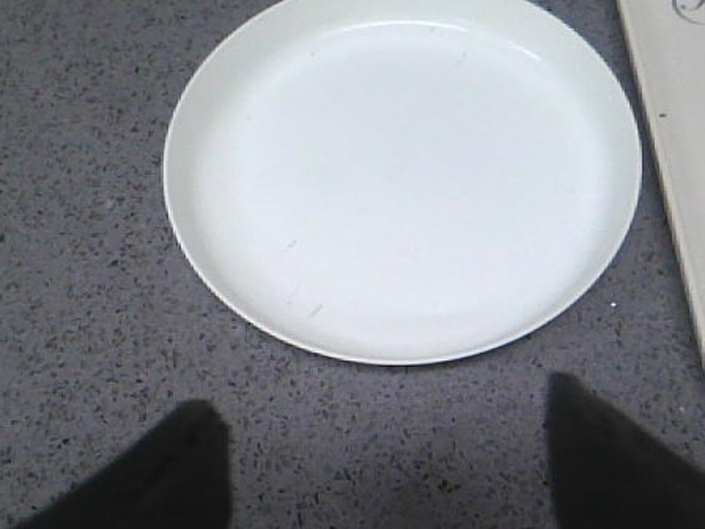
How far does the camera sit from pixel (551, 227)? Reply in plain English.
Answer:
Around 29.8 cm.
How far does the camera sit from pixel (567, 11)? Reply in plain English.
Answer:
Around 35.4 cm.
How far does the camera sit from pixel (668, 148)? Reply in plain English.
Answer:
Around 31.2 cm.
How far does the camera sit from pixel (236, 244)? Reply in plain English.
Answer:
Around 30.4 cm.
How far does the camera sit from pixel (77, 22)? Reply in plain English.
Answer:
Around 37.5 cm.
